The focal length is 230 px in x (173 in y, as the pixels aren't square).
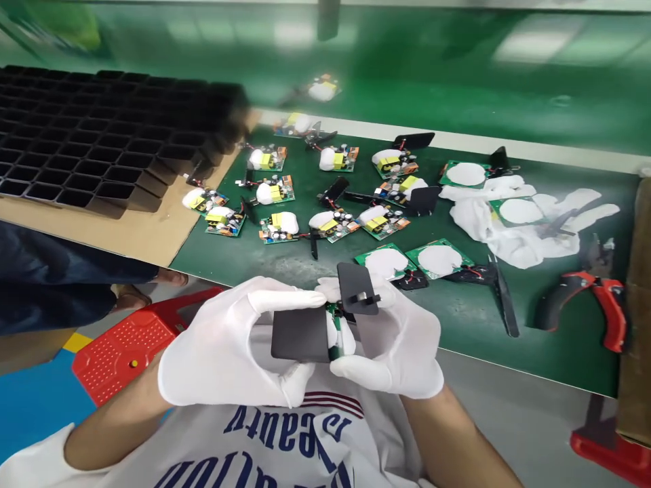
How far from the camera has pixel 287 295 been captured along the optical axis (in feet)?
0.514

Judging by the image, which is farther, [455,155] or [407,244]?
[455,155]

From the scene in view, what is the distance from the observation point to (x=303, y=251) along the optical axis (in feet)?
0.997

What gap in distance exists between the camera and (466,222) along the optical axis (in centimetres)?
31.6

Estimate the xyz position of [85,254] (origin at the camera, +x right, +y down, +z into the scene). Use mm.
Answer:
(-629, 38, 494)

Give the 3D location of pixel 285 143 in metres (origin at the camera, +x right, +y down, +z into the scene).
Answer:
(-0.066, -0.216, 0.356)

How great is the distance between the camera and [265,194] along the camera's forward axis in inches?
11.98

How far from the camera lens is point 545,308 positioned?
0.968ft

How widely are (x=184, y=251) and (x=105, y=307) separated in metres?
0.772

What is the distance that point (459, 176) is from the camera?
32.5 centimetres

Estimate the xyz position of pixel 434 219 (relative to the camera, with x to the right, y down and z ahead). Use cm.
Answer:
(14.1, -4.3, 33.0)

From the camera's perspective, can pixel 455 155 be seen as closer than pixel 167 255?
No

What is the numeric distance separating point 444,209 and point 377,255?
13.4 centimetres

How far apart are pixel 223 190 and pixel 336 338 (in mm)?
307

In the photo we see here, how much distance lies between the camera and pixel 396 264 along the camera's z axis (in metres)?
0.273

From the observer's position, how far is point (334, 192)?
0.311m

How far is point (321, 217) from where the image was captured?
0.977 feet

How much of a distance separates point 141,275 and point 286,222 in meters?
0.750

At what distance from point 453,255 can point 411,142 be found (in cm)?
23.5

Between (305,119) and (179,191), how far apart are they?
0.817 ft
